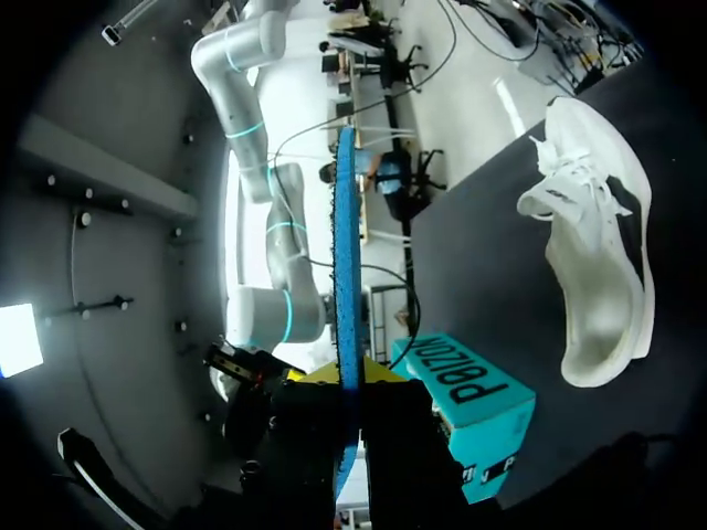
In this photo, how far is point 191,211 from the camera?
96.79 inches

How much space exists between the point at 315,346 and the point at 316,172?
8.047 feet

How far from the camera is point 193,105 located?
7.757 feet

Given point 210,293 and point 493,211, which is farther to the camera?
point 210,293

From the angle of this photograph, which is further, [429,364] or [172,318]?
[172,318]

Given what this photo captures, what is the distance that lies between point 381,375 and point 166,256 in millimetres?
3319

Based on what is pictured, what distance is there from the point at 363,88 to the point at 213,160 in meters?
2.751

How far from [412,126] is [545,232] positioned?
3049 mm

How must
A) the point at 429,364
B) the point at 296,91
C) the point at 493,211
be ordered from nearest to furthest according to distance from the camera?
1. the point at 493,211
2. the point at 429,364
3. the point at 296,91

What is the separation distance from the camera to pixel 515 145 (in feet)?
0.886

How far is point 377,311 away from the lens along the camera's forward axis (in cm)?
321.7

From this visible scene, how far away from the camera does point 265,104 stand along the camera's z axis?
10.147 feet

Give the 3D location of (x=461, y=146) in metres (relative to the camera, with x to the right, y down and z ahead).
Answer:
(0.896, -1.044, 1.603)

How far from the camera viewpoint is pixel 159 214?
6.793 feet

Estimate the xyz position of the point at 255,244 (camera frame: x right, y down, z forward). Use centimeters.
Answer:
(-142.5, -38.4, 316.2)

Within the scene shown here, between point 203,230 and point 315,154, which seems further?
point 315,154

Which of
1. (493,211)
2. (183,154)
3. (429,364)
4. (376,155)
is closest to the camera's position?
(493,211)

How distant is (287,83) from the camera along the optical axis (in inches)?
121.63

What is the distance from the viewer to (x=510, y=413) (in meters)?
0.234

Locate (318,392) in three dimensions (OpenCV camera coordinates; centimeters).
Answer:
(-1.3, 4.5, 7.8)

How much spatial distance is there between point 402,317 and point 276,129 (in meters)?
3.399

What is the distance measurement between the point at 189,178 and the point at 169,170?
1.425 ft

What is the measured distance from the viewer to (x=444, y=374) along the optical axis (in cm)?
38.1
